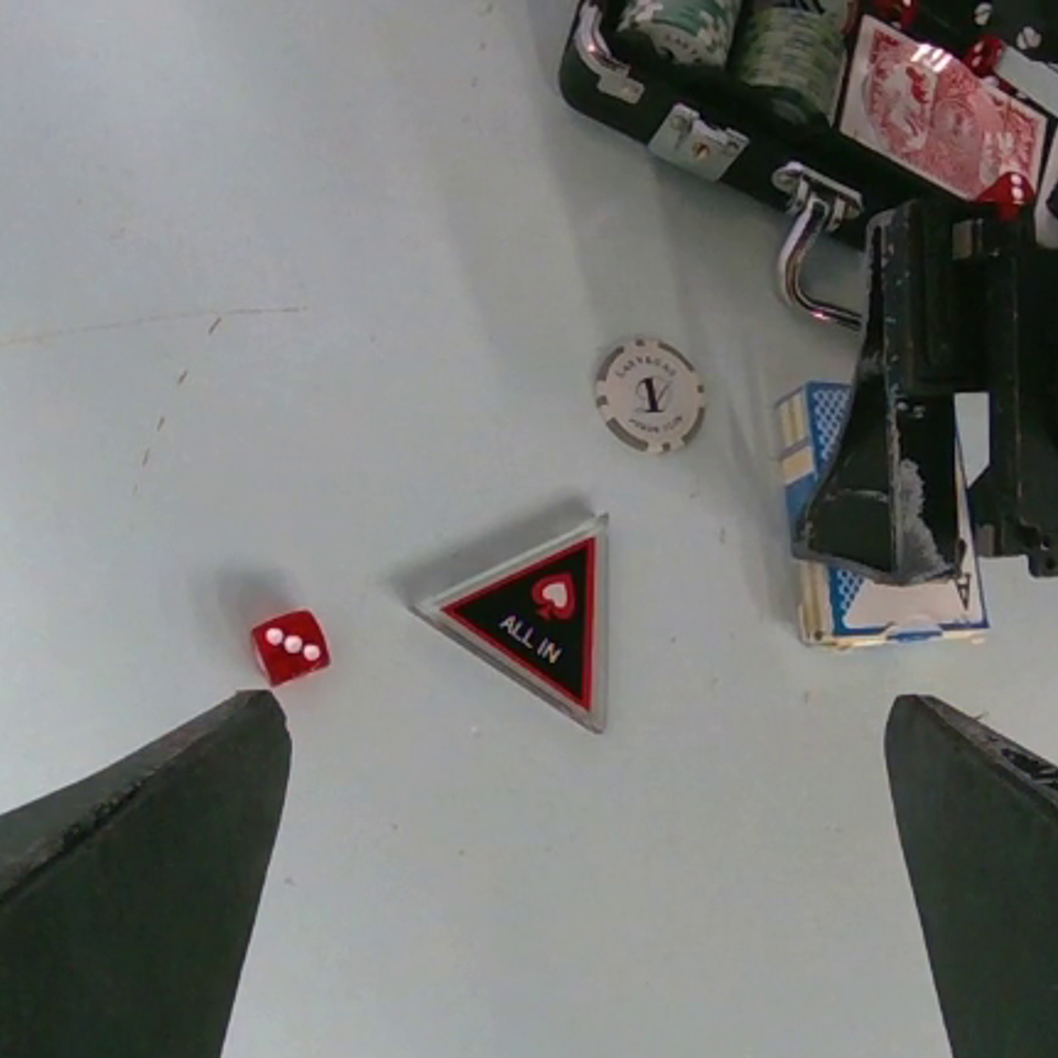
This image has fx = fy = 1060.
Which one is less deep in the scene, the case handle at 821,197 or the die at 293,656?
the die
